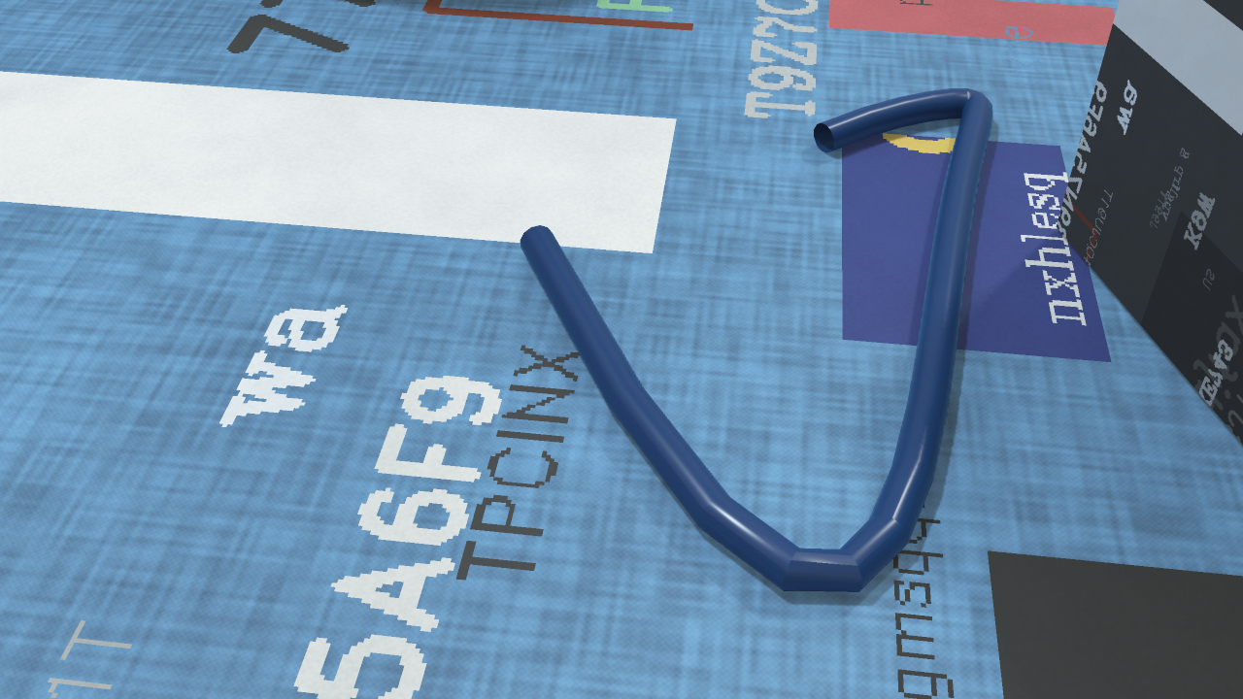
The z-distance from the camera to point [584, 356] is 21 cm.
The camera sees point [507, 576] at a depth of 18 cm.
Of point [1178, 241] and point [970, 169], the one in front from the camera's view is point [1178, 241].
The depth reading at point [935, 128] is 27 cm.
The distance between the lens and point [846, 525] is 19 cm.
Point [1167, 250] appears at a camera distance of 21 cm.
